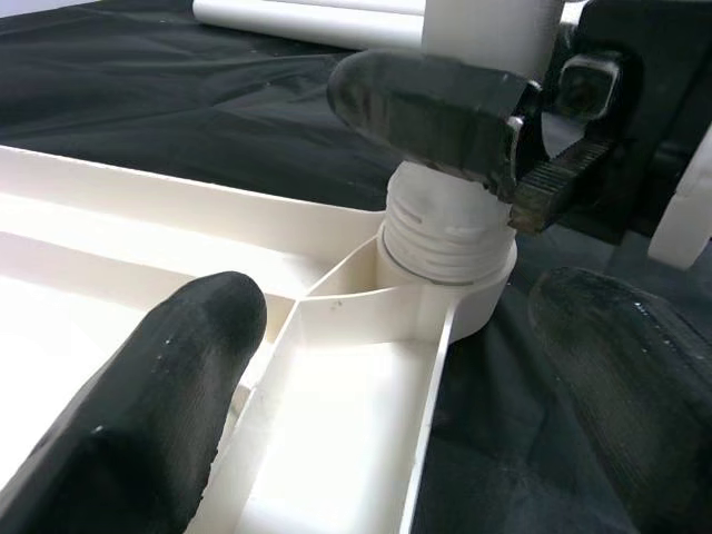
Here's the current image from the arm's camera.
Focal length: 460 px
Compared to point column 354, row 245, how much farther from the lens is point column 176, row 53? Roughly is fine. Use a full sentence. -> In this image, point column 176, row 53 is behind point column 354, row 245 by roughly 20 cm.
Estimate the real-world distance between point column 176, row 53 and point column 353, row 21. Roughly is fine. Use a full sentence. -> Point column 176, row 53 and point column 353, row 21 are 16 cm apart.
Farther one, point column 188, row 249 or point column 353, row 21? Use a full sentence. -> Between point column 188, row 249 and point column 353, row 21, the more distant from the lens is point column 353, row 21.
